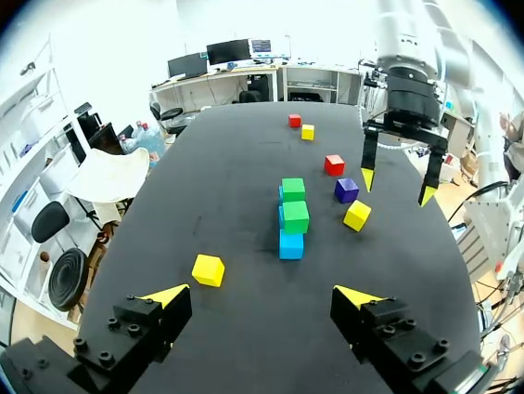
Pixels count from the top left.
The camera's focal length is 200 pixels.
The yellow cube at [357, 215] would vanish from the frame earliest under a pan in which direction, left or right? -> left
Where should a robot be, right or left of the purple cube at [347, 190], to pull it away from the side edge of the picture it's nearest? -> left
